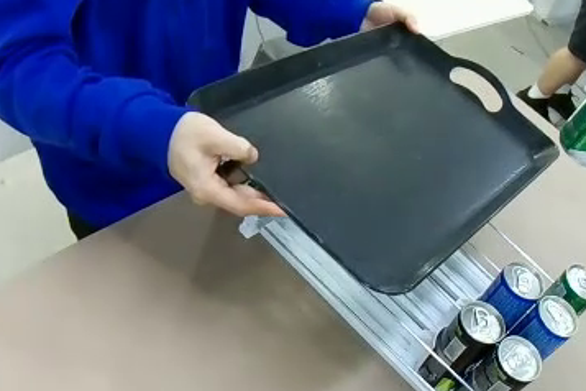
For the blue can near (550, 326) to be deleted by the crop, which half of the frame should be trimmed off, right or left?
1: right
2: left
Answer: 1: right
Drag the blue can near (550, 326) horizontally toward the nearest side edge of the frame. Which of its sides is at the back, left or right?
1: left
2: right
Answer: 1: left
